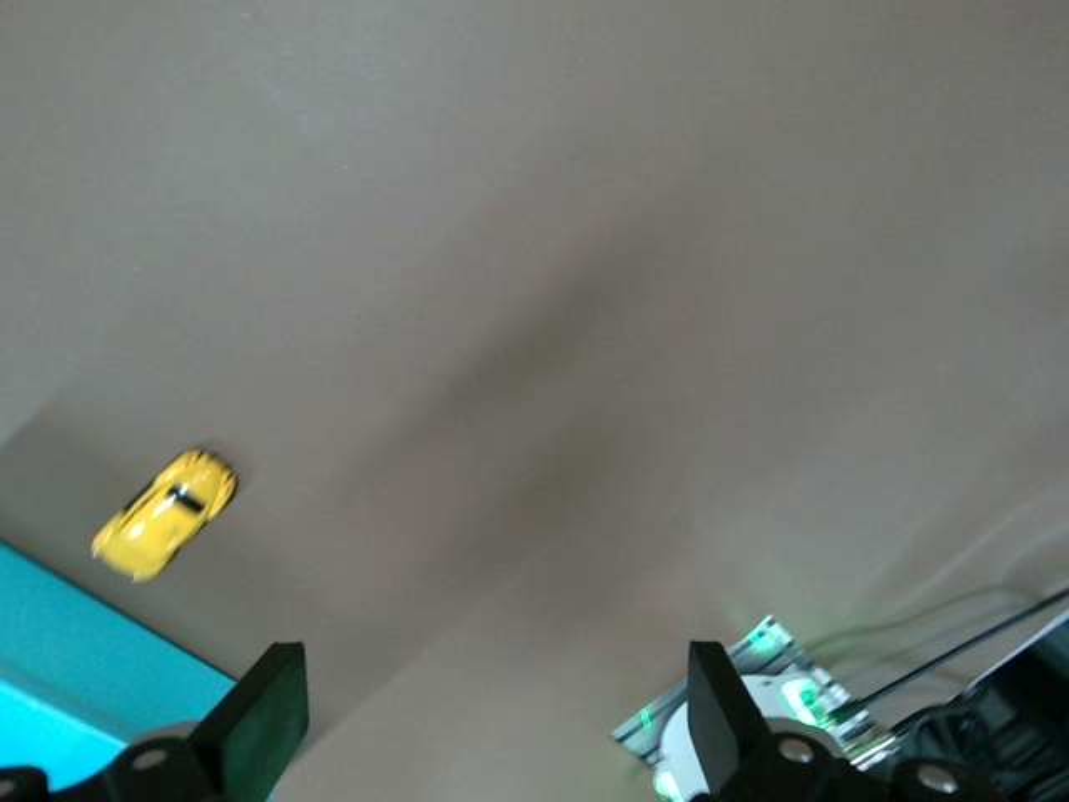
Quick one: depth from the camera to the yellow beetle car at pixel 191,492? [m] 0.445 m or so.
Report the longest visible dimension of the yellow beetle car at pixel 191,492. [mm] It comes to about 104 mm.
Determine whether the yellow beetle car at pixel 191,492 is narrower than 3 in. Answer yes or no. Yes.
